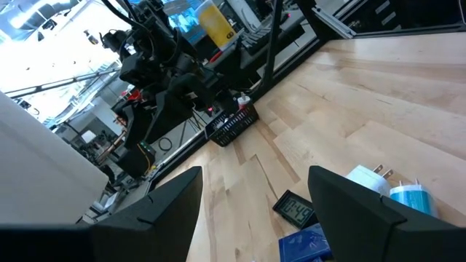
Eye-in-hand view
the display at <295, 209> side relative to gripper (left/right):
right
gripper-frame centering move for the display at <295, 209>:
6 centimetres to the right, then 13 centimetres down
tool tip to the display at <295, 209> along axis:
14 centimetres
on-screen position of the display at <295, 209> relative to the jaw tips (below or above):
below
